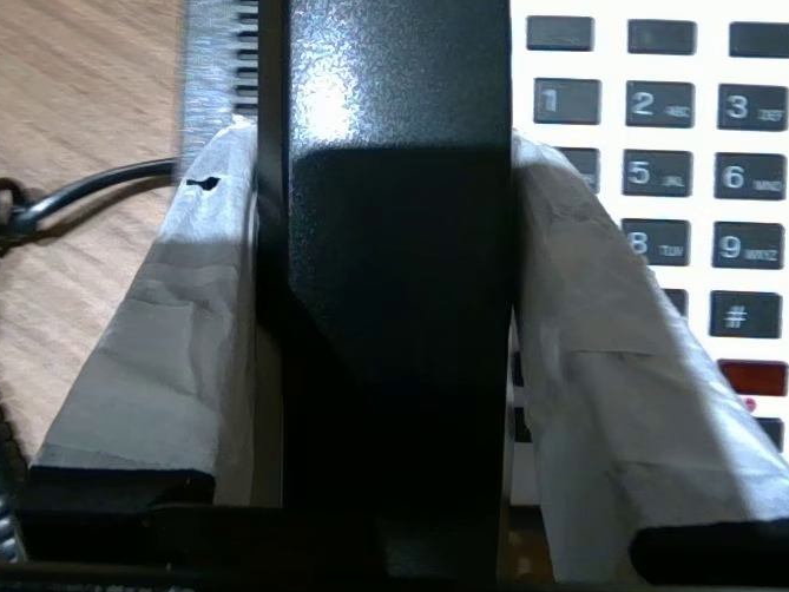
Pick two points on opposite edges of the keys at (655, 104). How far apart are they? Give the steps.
Physical size ≈ 1.5 cm
Opposite edges: (626, 103), (693, 106)
Apparent size = √((693 - 626)² + (106 - 103)²) = 67 px
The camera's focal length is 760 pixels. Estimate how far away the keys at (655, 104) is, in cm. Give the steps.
Distance from the camera = focal length · physical size / apparent size = 760 · 1.5 / 67 = 17.0 cm
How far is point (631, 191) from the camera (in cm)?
16.5
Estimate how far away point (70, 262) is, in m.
0.21
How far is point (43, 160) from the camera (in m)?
0.22
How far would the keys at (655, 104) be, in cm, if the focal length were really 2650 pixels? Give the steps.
Distance from the camera = focal length · physical size / apparent size = 2650 · 1.5 / 67 = 59.3 cm
